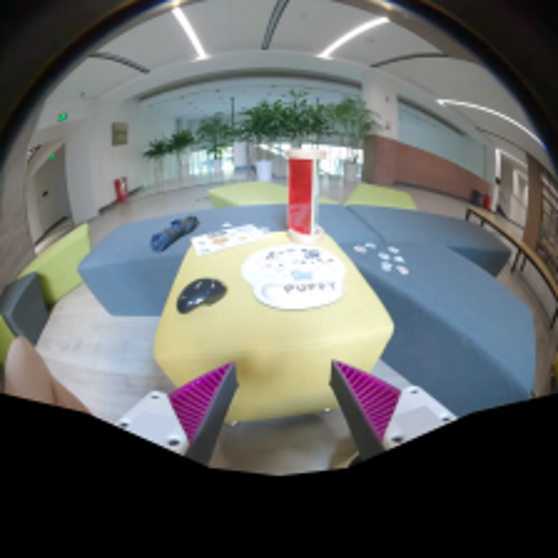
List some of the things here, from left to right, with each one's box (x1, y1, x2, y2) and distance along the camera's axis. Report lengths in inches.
- blue upholstered bench: [77, 204, 286, 316], 28.6 in
- red fire extinguisher: [115, 177, 130, 202], 147.9 in
- green potted plant: [144, 137, 169, 184], 186.7 in
- dark blue folded umbrella: [152, 217, 199, 252], 29.3 in
- yellow ottoman: [154, 232, 394, 421], 12.8 in
- green potted plant: [169, 130, 197, 177], 188.3 in
- black computer mouse: [177, 279, 227, 314], 14.7 in
- green potted plant: [197, 115, 234, 172], 191.0 in
- green potted plant: [237, 100, 284, 182], 124.4 in
- white round puppy board: [242, 244, 346, 309], 17.8 in
- green potted plant: [284, 90, 331, 147], 129.1 in
- red and white cylinder: [286, 149, 326, 244], 20.5 in
- green potted plant: [331, 97, 381, 182], 128.1 in

